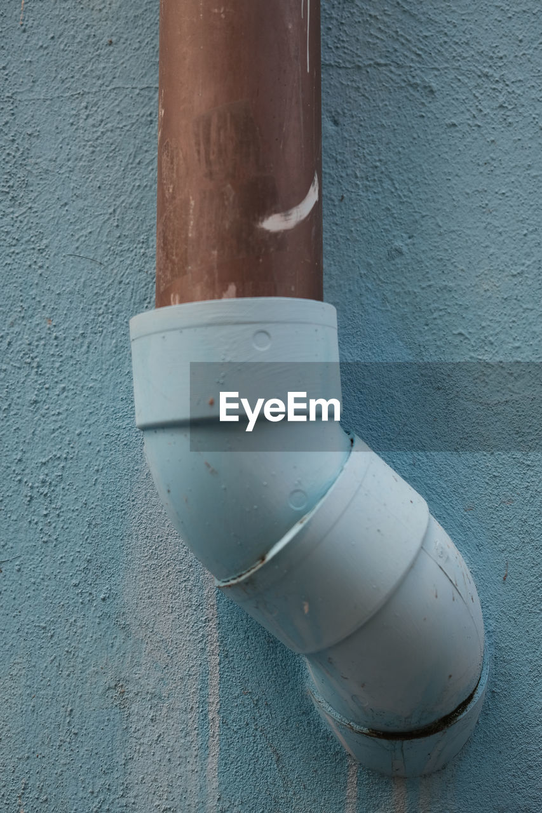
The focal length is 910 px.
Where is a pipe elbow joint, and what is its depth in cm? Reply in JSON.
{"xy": [316, 536], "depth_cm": 45.7}
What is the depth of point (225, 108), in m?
0.46
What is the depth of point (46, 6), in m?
0.60
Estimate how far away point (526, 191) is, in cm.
56.3
